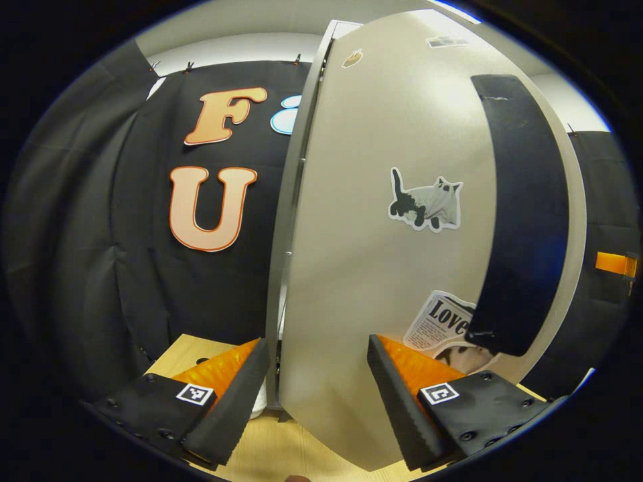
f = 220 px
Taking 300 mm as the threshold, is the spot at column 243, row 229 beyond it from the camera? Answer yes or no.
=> yes
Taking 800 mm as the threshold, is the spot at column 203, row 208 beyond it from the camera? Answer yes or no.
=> no
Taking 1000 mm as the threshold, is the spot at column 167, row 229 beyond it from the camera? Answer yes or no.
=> no
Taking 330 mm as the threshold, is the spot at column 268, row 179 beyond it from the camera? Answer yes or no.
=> yes
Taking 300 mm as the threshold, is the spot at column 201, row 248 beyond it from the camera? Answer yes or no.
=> yes
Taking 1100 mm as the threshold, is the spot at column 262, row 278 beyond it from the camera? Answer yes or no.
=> no
